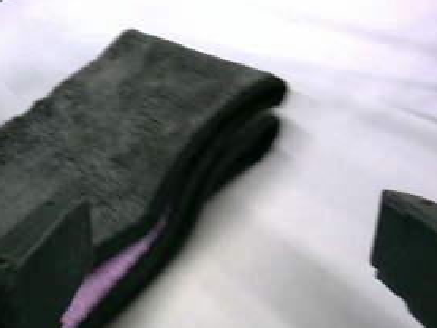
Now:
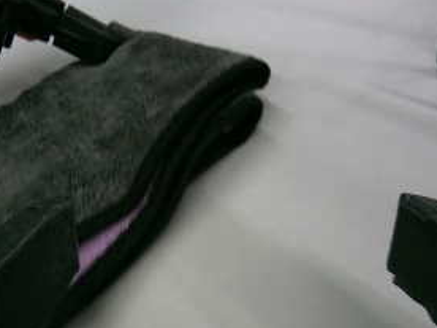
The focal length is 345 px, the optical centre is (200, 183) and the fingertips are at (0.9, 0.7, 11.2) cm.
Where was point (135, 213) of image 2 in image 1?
[153, 234]
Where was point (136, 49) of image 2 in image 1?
[150, 61]
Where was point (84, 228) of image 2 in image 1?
[102, 251]
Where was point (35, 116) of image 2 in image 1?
[49, 129]
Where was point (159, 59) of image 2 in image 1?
[174, 72]
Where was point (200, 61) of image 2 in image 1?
[216, 76]
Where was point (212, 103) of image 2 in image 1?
[230, 122]
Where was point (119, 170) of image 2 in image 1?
[137, 189]
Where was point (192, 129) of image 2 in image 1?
[210, 149]
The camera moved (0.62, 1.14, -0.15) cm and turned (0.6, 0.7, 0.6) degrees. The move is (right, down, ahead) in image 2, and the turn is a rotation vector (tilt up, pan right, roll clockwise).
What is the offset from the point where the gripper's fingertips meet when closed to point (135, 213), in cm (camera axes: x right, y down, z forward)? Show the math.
Same point in image 1: (153, 234)
Lens distortion: small
With the camera's turn undone = (153, 234) rotated by (-0.6, -0.7, -0.6) degrees = (149, 238)
Disparity in y = 238 - 213 = 25 px
Pixels from centre = 238 - 183 = 55 px
Depth = (focal length * move down - pixels from centre * move ahead) / disparity = (345 * 1.14 - 55 * (-0.15)) / 25 = (393.3 - (-8.25)) / 25 = 401.55 / 25 = 16.1 cm
Right of the camera = (x - centre x) * depth / focal length = (135 - 200) * 16.1 / 345 = -3.0 cm
Down from the camera = (y - centre y) * depth / focal length = (213 - 183) * 16.1 / 345 = 1.4 cm
From the fingertips = (right, down, depth) - fingertips = (-3.0, 1.4, 16.1) - (0.9, 0.7, 11.2) = (-3.9, 0.7, 4.9) cm
Would closing now pinch that exact spot? no
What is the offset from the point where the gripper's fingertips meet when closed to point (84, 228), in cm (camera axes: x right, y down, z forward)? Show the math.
Same point in image 1: (102, 251)
Lens distortion: small
With the camera's turn undone = (102, 251) rotated by (-0.6, -0.7, -0.6) degrees = (98, 256)
Disparity in y = 256 - 228 = 28 px
Pixels from centre = 256 - 183 = 73 px
Depth = (focal length * move down - pixels from centre * move ahead) / disparity = (345 * 1.14 - 73 * (-0.15)) / 28 = (393.3 - (-10.95)) / 28 = 404.25 / 28 = 14.4 cm
Right of the camera = (x - centre x) * depth / focal length = (84 - 200) * 14.4 / 345 = -4.8 cm
Down from the camera = (y - centre y) * depth / focal length = (228 - 183) * 14.4 / 345 = 1.9 cm
From the fingertips = (right, down, depth) - fingertips = (-4.8, 1.9, 14.4) - (0.9, 0.7, 11.2) = (-5.7, 1.2, 3.2) cm
Would closing now pinch that exact spot? no
